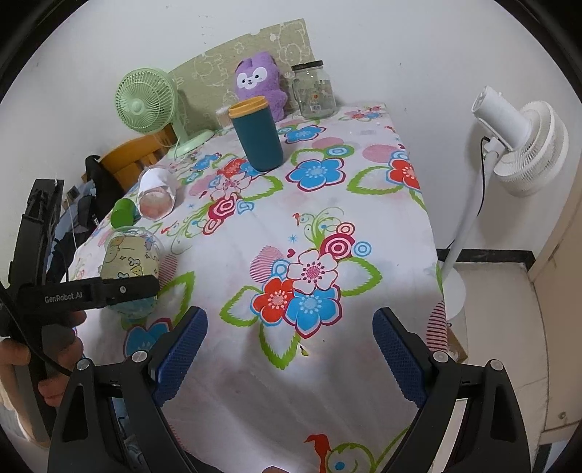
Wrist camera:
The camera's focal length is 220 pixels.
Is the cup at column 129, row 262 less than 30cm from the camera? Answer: yes
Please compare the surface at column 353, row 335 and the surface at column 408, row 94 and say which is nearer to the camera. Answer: surface at column 353, row 335
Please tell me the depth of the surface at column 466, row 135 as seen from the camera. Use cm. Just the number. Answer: 45.5
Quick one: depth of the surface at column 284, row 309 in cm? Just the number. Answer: 16.3
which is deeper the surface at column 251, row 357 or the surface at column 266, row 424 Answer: surface at column 251, row 357
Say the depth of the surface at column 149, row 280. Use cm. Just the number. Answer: 15.9
